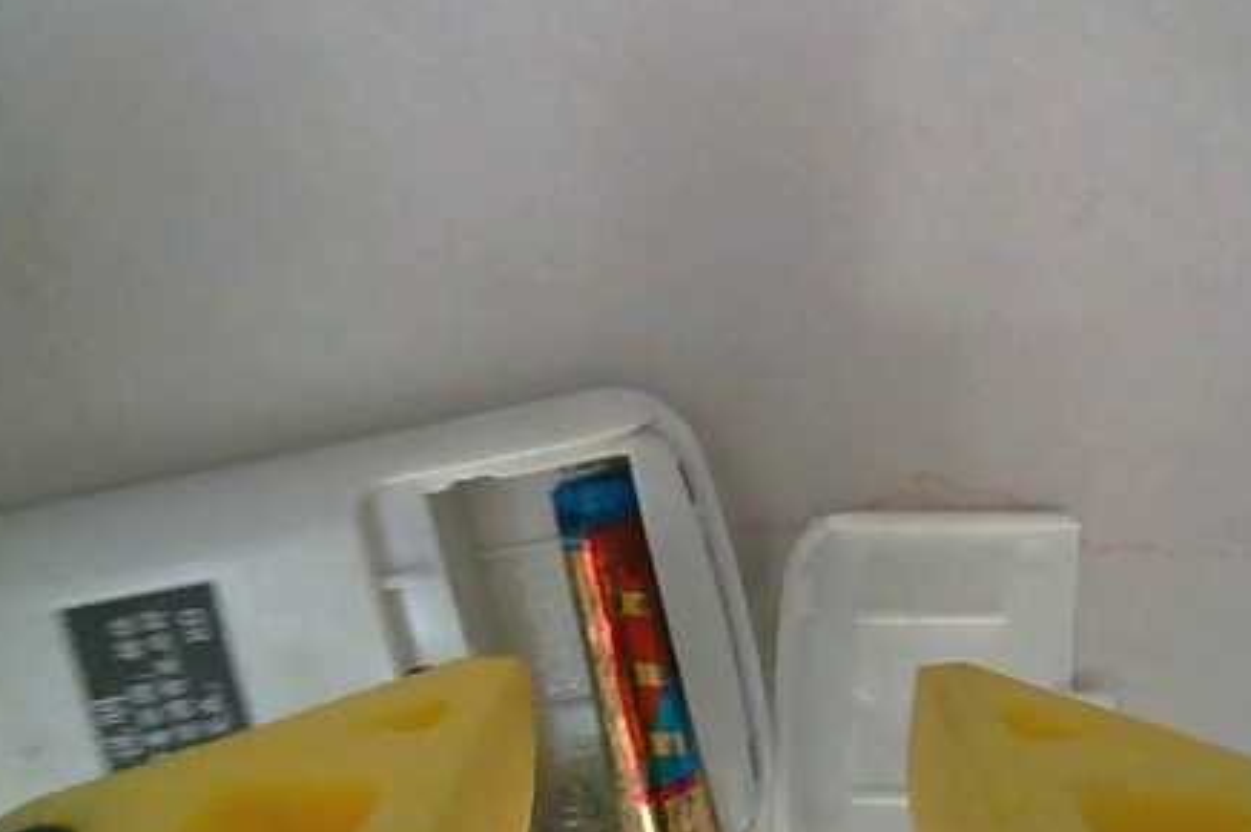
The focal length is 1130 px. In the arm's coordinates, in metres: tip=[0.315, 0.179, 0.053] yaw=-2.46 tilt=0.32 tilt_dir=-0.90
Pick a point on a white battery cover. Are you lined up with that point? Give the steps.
White battery cover: pixel (870, 669)
Where the gripper would land: (722, 577)
Error right in the picture ≈ 0.018 m
Error up in the picture ≈ -0.014 m
Picture right, in the arm's axes = (cos(yaw), sin(yaw)) = (cos(-2.46), sin(-2.46)) = (-0.777, -0.630)
Picture up, in the arm's axes = (-sin(yaw), cos(yaw)) = (0.630, -0.777)
Move = error right · picture right + error up · picture up = 0.018 · (-0.777, -0.630) + (-0.014) · (0.630, -0.777) = (-0.023, 0.000) m
Target = tip + move = (0.315, 0.179) + (-0.023, 0.000) = (0.292, 0.179) m
Length of the move = √((-0.023)² + 0.000²) = 0.023 m
Lined up (within 0.02 m)? 0.023 ≥ 0.02, so no
